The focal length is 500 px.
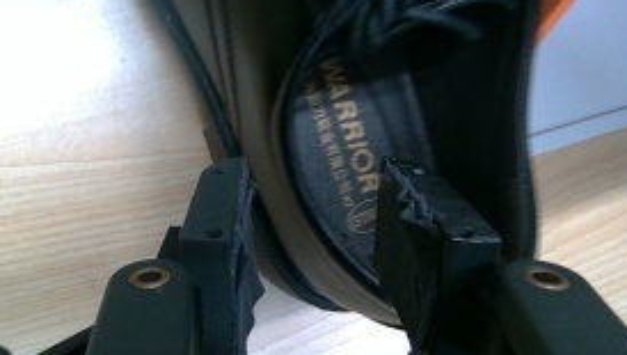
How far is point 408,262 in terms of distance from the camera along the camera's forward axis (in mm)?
93

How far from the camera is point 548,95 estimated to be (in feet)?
0.884

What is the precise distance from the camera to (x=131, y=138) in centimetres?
18.9

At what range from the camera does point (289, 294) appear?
0.722ft

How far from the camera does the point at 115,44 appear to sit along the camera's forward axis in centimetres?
18.4

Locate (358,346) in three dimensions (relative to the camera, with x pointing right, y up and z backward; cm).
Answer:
(2.1, -8.1, -23.9)

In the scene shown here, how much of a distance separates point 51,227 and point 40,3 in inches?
3.24

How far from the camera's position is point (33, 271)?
17.7 cm

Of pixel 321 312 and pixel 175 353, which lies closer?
pixel 175 353

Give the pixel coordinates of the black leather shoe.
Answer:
[376, 56]

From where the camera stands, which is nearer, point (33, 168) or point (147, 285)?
point (147, 285)

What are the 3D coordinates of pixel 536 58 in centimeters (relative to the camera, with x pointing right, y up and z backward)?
(11.2, 6.0, -26.5)

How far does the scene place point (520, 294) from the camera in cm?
7.1

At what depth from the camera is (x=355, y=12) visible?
0.114 m

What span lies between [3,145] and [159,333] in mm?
147

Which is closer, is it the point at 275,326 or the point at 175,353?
the point at 175,353

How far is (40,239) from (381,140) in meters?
0.132

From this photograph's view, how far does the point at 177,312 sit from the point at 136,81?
0.476 feet
